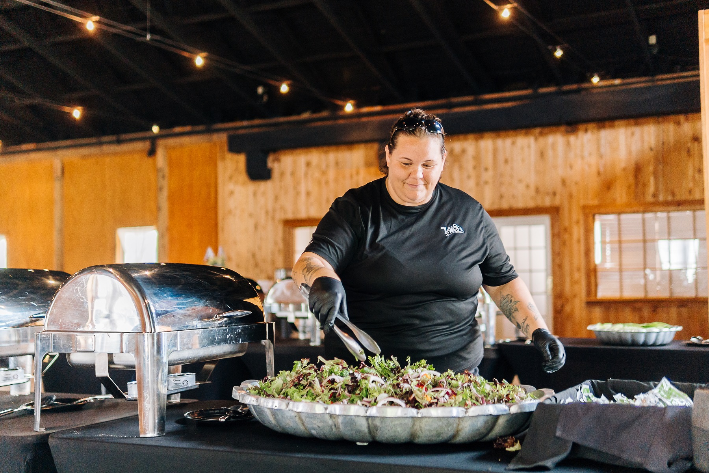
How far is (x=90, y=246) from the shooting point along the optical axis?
10516 mm

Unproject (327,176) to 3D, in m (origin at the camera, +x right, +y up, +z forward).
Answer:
(-0.36, 0.79, 8.80)

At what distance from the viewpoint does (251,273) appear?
30.1 ft

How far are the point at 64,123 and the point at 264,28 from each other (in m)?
4.76

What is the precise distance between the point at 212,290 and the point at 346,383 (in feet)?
1.94

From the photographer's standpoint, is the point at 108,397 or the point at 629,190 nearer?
the point at 108,397

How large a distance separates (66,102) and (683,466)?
32.2ft

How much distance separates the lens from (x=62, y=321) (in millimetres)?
1599

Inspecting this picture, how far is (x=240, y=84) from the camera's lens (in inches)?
342

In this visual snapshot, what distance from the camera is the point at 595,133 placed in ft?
24.3

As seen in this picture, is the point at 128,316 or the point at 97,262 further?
the point at 97,262

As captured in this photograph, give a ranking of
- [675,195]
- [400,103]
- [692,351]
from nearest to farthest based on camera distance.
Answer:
[692,351], [675,195], [400,103]

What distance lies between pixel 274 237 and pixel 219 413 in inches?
297

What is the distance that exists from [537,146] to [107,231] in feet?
21.7

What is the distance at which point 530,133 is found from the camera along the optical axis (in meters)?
7.73

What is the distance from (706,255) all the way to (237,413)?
6.68 metres

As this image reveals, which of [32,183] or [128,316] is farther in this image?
[32,183]

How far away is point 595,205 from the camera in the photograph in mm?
7410

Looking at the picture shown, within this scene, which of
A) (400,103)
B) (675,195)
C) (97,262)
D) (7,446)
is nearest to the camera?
(7,446)

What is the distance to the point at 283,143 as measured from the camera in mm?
8664

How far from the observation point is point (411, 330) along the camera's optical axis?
1.81 m

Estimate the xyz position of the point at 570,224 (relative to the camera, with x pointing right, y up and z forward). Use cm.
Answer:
(243, 14, 751)

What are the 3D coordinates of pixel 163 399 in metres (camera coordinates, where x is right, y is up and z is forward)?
(-0.41, -0.35, 1.45)
